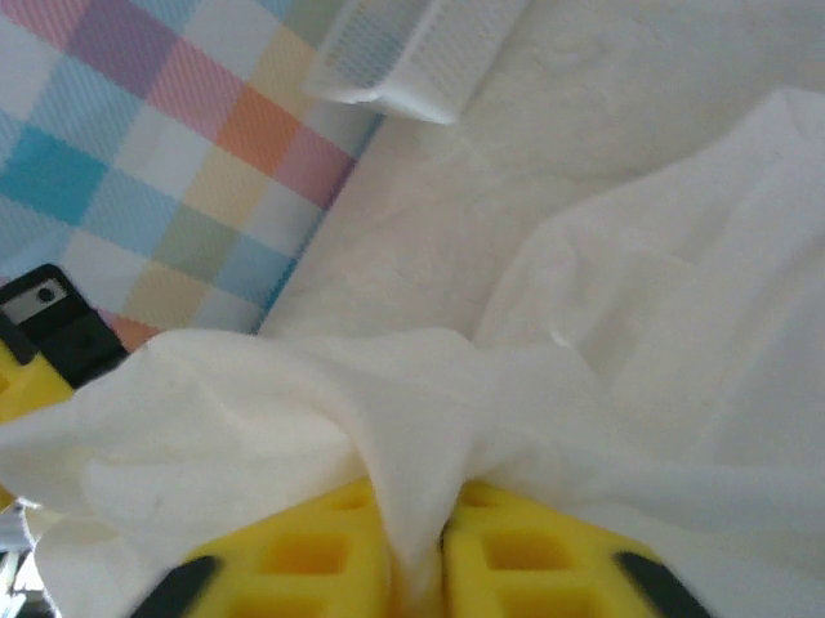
**Question:** What three-part shift, in the hand's frame, reaches the basket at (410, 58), in cm?
**Answer:** 0.0 centimetres to the left / 7.6 centimetres up / 43.6 centimetres forward

